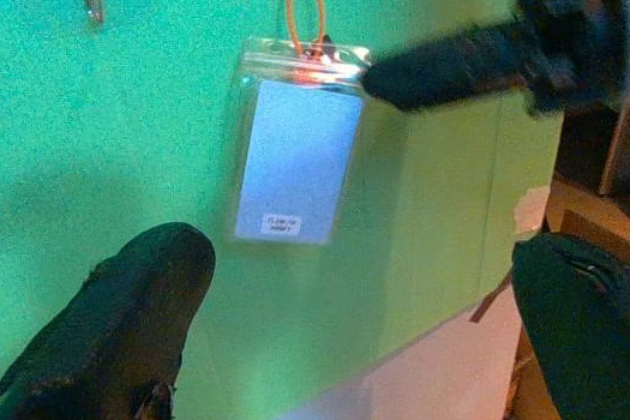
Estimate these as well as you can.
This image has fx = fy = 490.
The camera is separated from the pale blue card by twenty-four centimetres.
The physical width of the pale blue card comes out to five centimetres.
